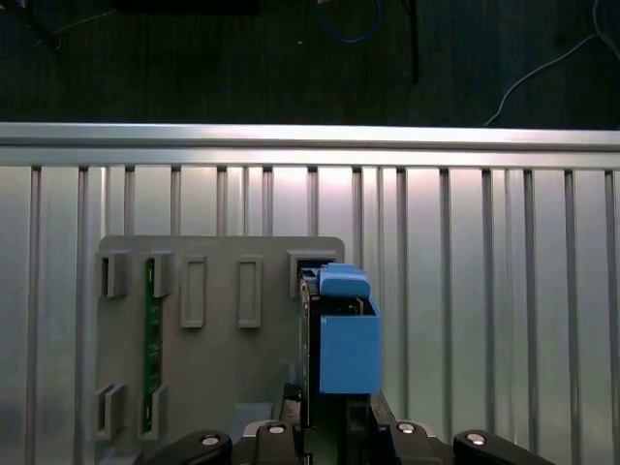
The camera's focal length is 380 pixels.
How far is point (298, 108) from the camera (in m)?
1.170
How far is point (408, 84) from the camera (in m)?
1.190
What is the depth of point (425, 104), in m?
1.192
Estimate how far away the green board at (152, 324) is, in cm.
30.0
